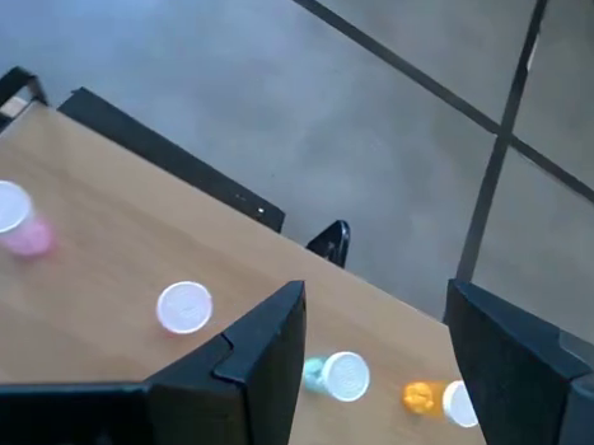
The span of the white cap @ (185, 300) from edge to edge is 2.6 centimetres.
